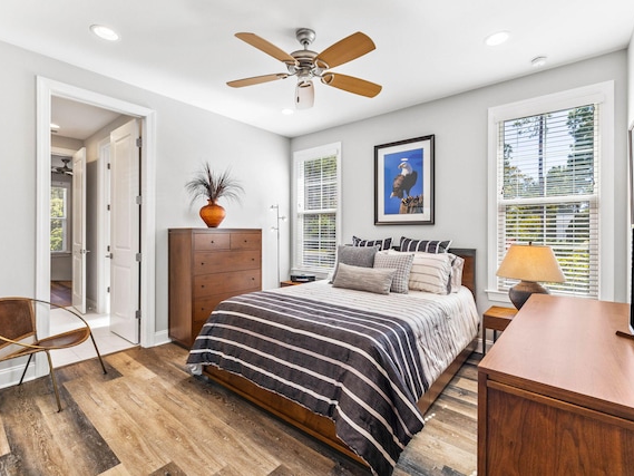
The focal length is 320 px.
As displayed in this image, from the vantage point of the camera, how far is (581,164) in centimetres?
272

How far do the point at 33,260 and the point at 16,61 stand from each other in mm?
1589

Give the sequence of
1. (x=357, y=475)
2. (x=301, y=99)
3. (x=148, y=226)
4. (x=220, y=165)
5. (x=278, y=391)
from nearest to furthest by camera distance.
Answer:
(x=357, y=475)
(x=278, y=391)
(x=301, y=99)
(x=148, y=226)
(x=220, y=165)

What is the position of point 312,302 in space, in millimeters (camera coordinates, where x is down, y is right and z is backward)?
(503, -32, -2520)

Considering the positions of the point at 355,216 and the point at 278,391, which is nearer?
the point at 278,391

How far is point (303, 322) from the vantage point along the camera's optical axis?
2.09m

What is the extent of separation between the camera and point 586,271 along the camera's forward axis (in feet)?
8.89

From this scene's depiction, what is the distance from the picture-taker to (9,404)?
7.70ft

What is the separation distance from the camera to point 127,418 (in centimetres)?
216

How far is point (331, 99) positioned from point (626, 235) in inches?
117

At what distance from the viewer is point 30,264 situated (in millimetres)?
2737

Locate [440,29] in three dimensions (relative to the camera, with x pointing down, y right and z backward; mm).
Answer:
(-1516, 902, -2321)

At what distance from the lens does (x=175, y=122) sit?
12.0 feet

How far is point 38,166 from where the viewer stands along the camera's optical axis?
2.73 meters

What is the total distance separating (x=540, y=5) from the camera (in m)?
2.05

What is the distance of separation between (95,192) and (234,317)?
387 centimetres

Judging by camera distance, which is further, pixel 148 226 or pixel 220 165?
pixel 220 165

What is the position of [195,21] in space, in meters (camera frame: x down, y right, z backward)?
(-1.52, -0.85, -2.29)

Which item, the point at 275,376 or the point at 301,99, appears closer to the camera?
the point at 275,376

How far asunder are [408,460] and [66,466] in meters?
1.81

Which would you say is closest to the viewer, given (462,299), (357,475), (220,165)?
(357,475)

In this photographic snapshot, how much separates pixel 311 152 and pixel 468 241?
258 cm

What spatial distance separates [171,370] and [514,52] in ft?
13.0
